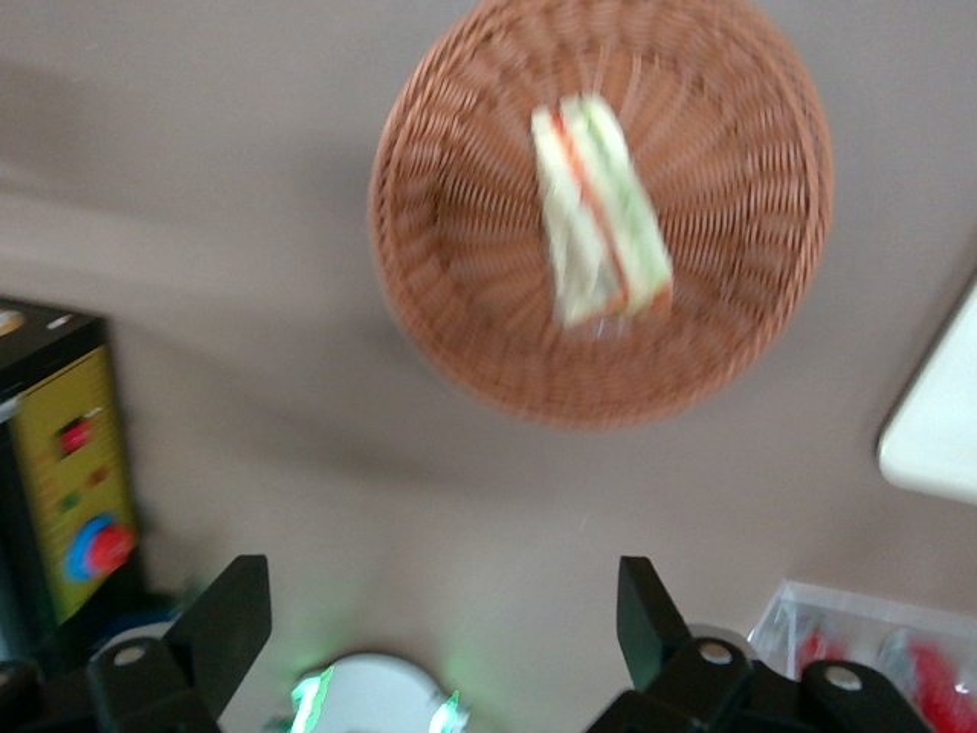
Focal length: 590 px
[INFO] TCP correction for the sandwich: Right: 7.4 centimeters, then up: 11.4 centimeters
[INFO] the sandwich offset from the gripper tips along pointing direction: 19.1 centimeters
